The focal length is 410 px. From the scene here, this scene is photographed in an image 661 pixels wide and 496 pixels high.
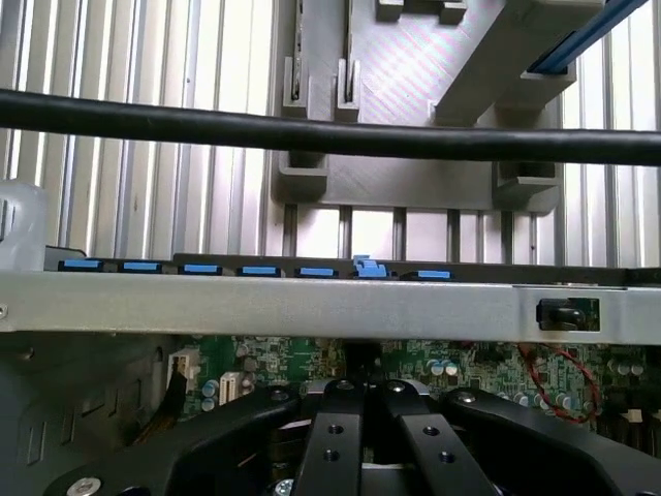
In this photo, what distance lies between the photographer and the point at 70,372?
158mm

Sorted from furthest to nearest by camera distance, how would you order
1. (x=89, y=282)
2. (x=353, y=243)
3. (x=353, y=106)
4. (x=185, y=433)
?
(x=353, y=243) > (x=353, y=106) > (x=89, y=282) > (x=185, y=433)

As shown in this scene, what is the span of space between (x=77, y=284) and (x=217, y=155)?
197mm

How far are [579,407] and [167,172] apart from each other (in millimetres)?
326

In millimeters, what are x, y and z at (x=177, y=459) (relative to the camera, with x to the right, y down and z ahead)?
(-30, 41, 79)

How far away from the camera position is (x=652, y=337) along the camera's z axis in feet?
0.396

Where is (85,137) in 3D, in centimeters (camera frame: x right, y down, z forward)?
(-17.8, -8.3, 29.2)

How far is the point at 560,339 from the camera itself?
12.1 cm

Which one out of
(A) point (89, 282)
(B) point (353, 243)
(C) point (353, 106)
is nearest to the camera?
(A) point (89, 282)

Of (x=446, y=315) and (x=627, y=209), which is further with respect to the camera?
(x=627, y=209)

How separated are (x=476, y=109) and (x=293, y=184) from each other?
0.135m

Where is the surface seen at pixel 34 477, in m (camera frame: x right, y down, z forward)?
(-0.104, 0.079, 0.142)

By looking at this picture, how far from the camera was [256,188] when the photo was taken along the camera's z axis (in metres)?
0.293

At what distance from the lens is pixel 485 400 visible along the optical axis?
0.107 meters

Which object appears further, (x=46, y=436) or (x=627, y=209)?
(x=627, y=209)

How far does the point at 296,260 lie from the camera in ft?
0.904

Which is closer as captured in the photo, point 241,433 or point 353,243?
point 241,433

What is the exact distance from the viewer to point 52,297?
114 mm

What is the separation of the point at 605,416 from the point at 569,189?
16.0 centimetres

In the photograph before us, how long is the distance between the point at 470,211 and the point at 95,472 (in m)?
0.277

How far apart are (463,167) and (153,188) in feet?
0.736

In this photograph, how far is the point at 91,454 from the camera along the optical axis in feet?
0.583

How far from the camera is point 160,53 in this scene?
29.8cm
